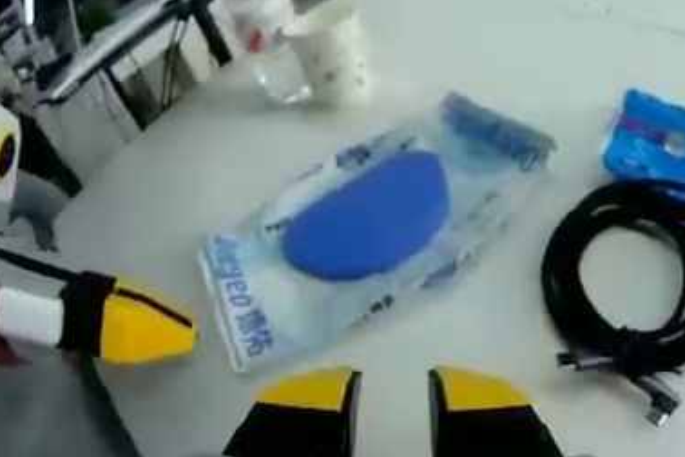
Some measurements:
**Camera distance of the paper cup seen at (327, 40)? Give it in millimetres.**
The paper cup seen at (327, 40) sits about 293 millimetres away.

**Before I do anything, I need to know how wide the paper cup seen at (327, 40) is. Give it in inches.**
About 2.2 inches, judging by the image.

